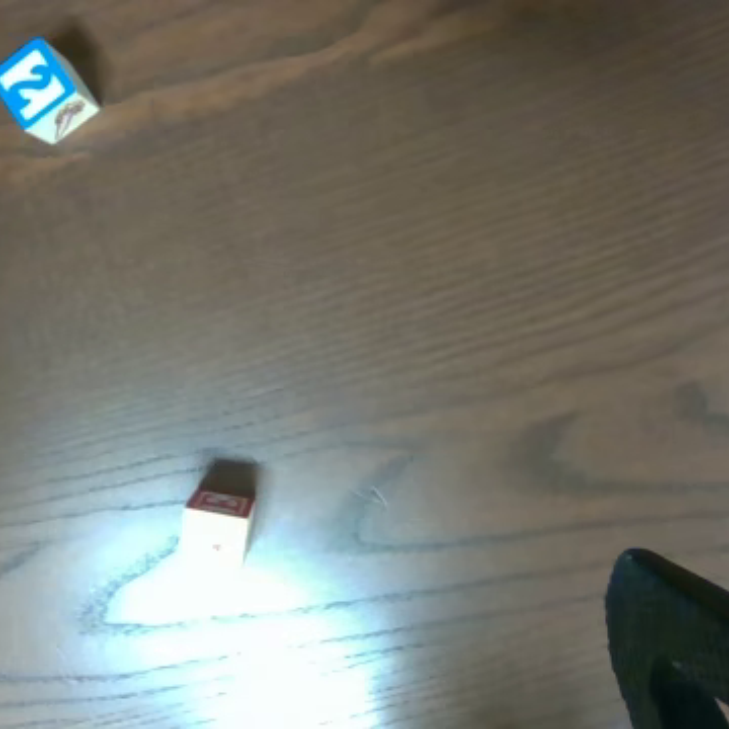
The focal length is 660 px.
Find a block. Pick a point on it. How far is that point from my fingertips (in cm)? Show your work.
Where the fingertips would meet: pixel (276, 603), depth ~ 9.5 cm
Block: pixel (37, 84), depth ~ 28.2 cm
Forward = object depth - fingertip depth = 28.2 - 9.5 = 18.7 cm
Right of the fingertips ~ -10.3 cm
Down from the fingertips ~ -15.5 cm
Distance = sqrt(forward**2 + right**2 + down**2) = sqrt(18.7**2 + (-10.3)**2 + (-15.5)**2) = 26.4 cm
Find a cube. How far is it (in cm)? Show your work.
Position in the image: (217, 513)
Edges: (209, 564), (222, 494)
Size in pixels = sqrt((222 - 209)**2 + (564 - 494)**2) = 71 px
True size ~ 3.2 cm
Distance = focal length * true size / size in pixels = 660 * 3.2 / 71 = 29.7 cm
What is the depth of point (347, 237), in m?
0.31
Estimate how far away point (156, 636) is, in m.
0.34
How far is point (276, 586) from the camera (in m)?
0.33
